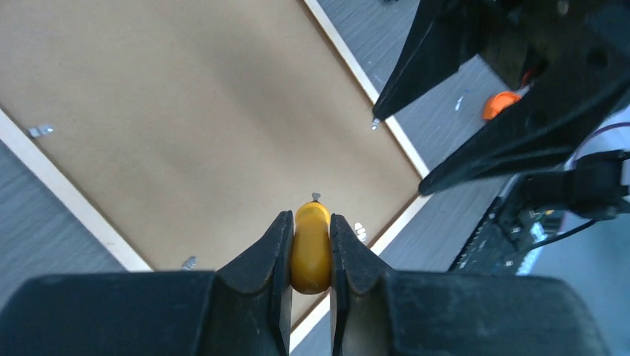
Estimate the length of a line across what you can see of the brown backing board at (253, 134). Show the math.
True size ≈ 36.2 cm
Edge pixels: (49, 134), (391, 134)
Apparent size = 391 - 49 = 342 px
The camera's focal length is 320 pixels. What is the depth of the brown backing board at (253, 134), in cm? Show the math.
Depth = focal length × true size / apparent size = 320 × 36.2 / 342 = 33.9 cm
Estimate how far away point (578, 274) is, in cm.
57.7
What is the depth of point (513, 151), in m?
0.167
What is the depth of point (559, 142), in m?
0.162
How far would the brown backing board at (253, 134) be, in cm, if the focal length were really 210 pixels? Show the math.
Depth = focal length × true size / apparent size = 210 × 36.2 / 342 = 22.2 cm
